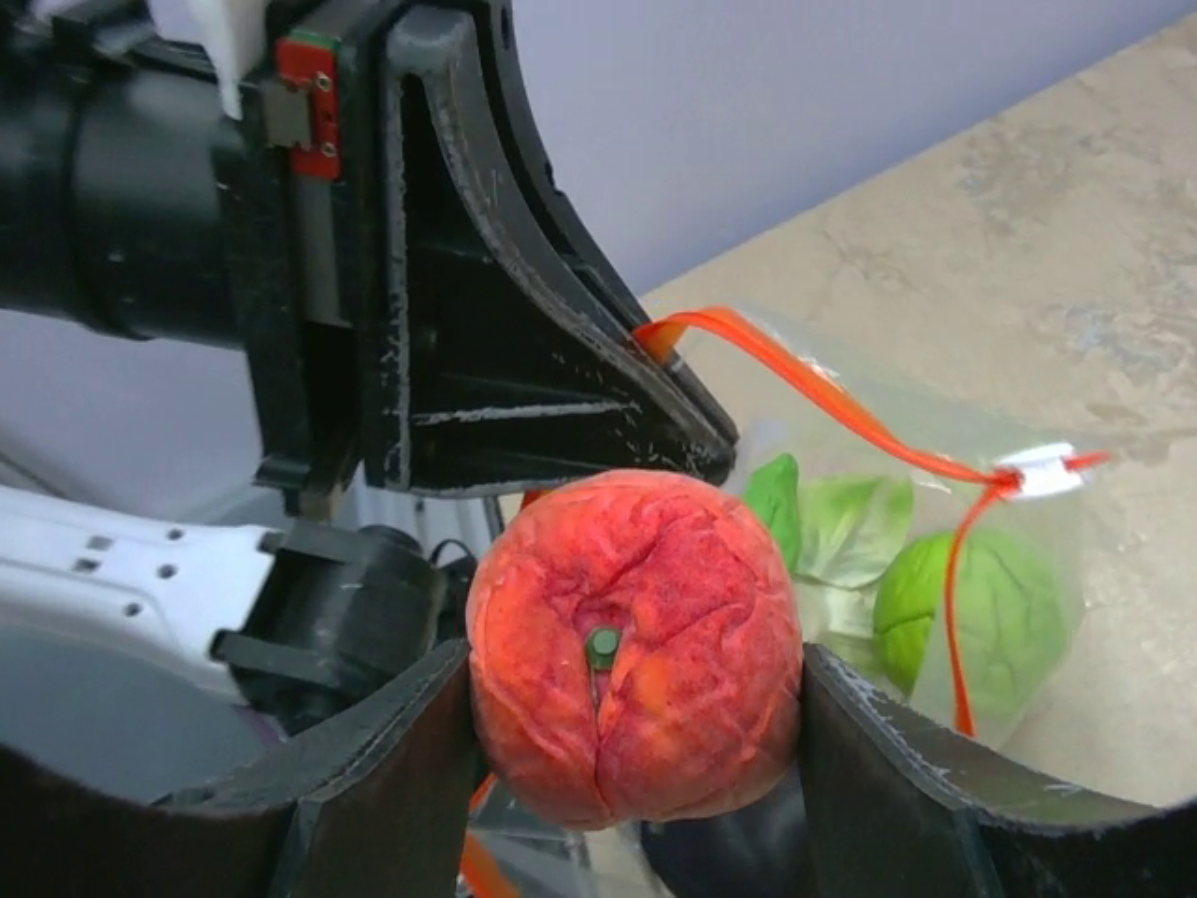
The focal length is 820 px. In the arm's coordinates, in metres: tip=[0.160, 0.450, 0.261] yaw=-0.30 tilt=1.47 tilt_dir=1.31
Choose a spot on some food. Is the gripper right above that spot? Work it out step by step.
Food: pixel (634, 562)
Where the gripper would land: (639, 659)
Gap right in the image ≈ 0.010 m
Gap up in the image ≈ 0.001 m
Image right, in the arm's axes = (cos(yaw), sin(yaw)) = (cos(-0.30), sin(-0.30)) = (0.955, -0.296)
Image up, in the arm's axes = (-sin(yaw), cos(yaw)) = (0.296, 0.955)
Move = gap right * image right + gap up * image up = 0.010 * (0.955, -0.296) + 0.001 * (0.296, 0.955) = (0.010, -0.002) m
Target = tip + move = (0.160, 0.450) + (0.010, -0.002) = (0.170, 0.448) m
Length of the move = sqrt(0.010^2 + (-0.002)^2) = 0.010 m
Lined up (within 0.02 m)? 0.010 < 0.02, so yes
